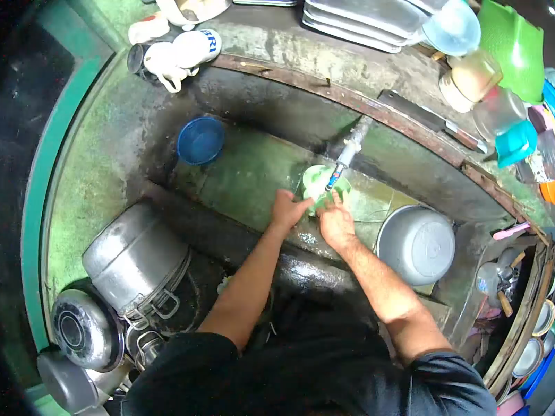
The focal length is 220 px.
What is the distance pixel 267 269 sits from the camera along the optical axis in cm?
43.4

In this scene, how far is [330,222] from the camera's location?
503mm

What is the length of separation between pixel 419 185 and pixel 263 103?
646mm

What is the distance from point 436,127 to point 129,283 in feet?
2.670

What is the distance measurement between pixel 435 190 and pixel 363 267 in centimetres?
51.4

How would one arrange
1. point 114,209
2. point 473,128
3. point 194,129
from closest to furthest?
point 473,128 → point 114,209 → point 194,129

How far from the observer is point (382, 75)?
1.093ft

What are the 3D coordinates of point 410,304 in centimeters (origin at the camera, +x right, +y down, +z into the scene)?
(22.9, 17.1, 29.5)

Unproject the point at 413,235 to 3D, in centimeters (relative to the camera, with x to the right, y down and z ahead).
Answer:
(50.0, 10.2, 67.4)

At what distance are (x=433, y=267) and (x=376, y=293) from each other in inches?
19.61

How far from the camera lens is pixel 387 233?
2.606 feet

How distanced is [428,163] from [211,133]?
0.835m

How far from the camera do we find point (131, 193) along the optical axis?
25.81 inches

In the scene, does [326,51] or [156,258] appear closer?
[326,51]

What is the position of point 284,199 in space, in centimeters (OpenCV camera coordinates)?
(1.9, -2.2, 56.8)

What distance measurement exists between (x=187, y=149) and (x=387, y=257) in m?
0.937

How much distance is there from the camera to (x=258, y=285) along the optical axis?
1.330 ft

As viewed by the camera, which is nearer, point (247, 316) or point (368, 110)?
point (247, 316)

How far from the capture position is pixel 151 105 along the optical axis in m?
0.576

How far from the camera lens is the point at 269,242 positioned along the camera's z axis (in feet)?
1.500

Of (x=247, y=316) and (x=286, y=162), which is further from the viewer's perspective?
(x=286, y=162)

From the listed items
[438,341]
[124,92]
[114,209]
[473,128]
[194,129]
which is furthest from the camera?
[194,129]

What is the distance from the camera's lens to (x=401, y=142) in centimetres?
50.9
